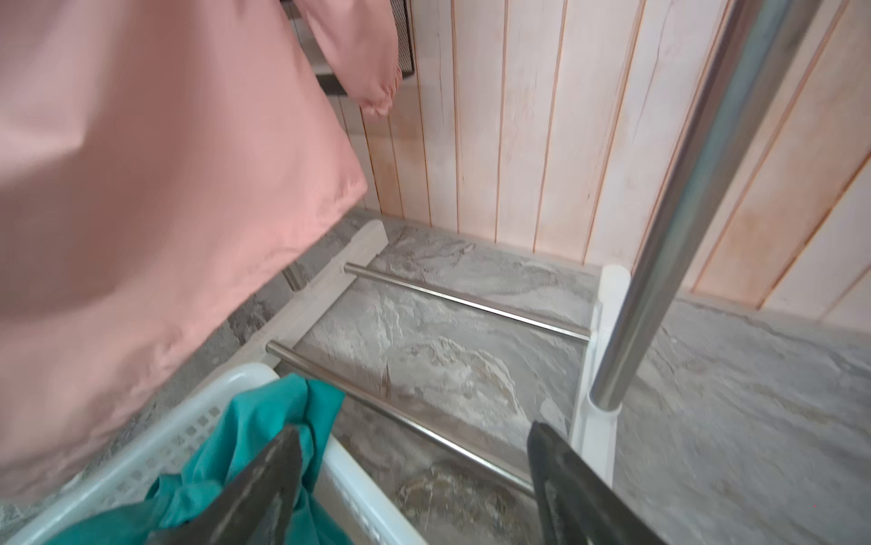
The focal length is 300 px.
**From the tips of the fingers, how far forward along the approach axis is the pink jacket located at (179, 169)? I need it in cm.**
17.1 centimetres

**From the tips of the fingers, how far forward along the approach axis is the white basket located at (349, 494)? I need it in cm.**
5.4 centimetres

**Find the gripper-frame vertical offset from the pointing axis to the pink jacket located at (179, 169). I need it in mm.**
up: 48 millimetres

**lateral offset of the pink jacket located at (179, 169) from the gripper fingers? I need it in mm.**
left: 181 millimetres

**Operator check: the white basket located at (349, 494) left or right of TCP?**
left

